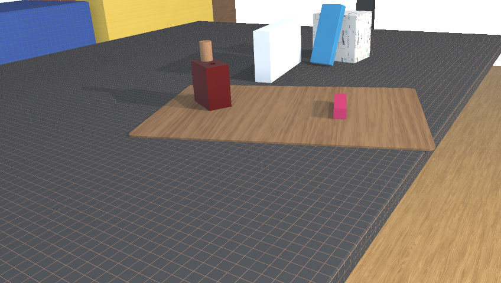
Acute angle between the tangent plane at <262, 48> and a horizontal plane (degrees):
90
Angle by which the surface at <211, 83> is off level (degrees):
90
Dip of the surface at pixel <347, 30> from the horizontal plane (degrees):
90
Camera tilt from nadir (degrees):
67
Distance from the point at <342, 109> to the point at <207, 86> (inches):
8.9
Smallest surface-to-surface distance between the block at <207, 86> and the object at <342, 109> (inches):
6.9
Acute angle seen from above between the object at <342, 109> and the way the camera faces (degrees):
12
